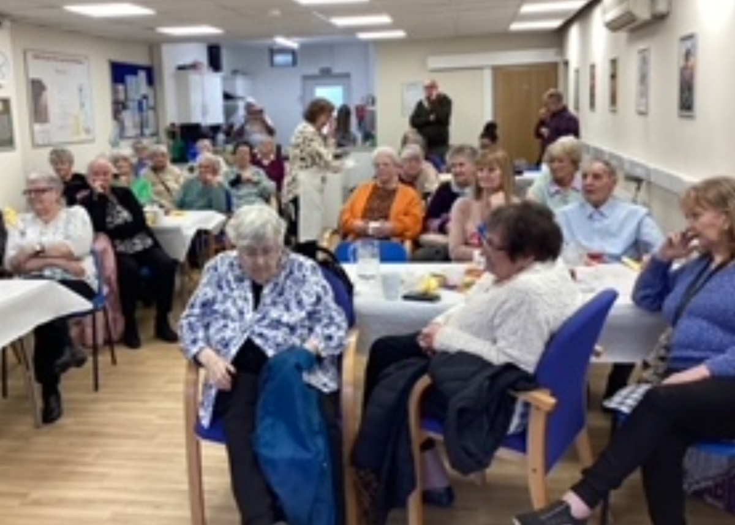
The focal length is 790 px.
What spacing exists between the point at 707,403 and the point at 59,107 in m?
7.59

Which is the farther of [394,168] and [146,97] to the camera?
[146,97]

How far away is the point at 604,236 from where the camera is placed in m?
3.35

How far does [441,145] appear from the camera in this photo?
9.65 metres

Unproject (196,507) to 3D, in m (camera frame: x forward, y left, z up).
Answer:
(2.48, 0.54, -0.77)

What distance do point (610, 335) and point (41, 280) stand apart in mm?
2381

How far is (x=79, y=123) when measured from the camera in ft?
28.2

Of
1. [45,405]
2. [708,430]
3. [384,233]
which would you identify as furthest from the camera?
[384,233]

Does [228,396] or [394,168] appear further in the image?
[394,168]

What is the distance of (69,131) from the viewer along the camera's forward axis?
837cm

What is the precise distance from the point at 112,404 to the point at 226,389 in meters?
1.57

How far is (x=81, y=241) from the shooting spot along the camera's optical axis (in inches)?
157

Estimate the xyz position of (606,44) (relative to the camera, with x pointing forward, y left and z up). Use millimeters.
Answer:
(8078, -2461, 2244)

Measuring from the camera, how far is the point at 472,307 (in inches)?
91.7

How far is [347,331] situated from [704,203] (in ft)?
3.88

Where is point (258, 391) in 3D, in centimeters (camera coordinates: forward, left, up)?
(242, 34, -40)

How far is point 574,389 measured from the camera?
7.59 ft

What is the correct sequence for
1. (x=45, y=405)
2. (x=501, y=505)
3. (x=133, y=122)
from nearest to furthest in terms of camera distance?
(x=501, y=505) → (x=45, y=405) → (x=133, y=122)

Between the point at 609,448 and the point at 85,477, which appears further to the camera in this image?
the point at 85,477

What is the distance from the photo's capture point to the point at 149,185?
5965mm

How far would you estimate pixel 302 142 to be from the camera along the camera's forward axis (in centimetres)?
667

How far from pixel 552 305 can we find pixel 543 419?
31 centimetres

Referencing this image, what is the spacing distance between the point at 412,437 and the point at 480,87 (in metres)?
10.2
